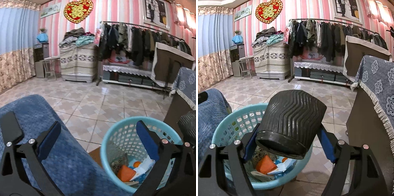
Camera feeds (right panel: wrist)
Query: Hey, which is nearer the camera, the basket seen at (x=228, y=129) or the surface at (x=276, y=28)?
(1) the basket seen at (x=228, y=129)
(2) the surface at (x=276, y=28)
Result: 1
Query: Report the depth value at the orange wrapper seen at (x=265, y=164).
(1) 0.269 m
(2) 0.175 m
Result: 1
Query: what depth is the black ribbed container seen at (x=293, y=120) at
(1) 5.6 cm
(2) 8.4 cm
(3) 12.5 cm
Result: 2
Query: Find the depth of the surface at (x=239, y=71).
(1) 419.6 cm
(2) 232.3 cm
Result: 2
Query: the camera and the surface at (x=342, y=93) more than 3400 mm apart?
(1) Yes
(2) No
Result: 2
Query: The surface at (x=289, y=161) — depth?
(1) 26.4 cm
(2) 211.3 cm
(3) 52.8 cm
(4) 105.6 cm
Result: 1
